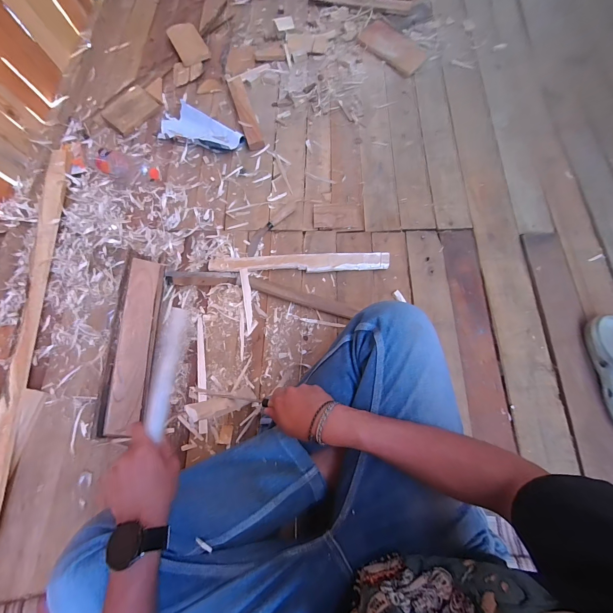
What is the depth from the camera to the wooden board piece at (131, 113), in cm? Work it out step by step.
Opposite edges: (109, 125), (152, 95)
Physical span parallel to the image plane ≈ 16.4 cm
Apparent span = √((152 − 109)² + (125 − 95)²) = 52 px
Focal length ≈ 300 px
Depth = focal length × physical span / apparent span = 300 × 16.4 / 52 = 94.6 cm
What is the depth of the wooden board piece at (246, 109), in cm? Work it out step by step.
Opposite edges: (231, 78), (258, 149)
Physical span parallel to the image plane ≈ 23.4 cm
Apparent span = √((258 − 231)² + (149 − 78)²) = 76 px
Depth = focal length × physical span / apparent span = 300 × 23.4 / 76 = 92.4 cm
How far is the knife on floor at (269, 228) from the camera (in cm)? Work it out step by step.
Opposite edges: (295, 201), (246, 255)
Physical span parallel to the image plane ≈ 19.4 cm
Apparent span = √((295 − 246)² + (255 − 201)²) = 73 px
Depth = focal length × physical span / apparent span = 300 × 19.4 / 73 = 79.7 cm
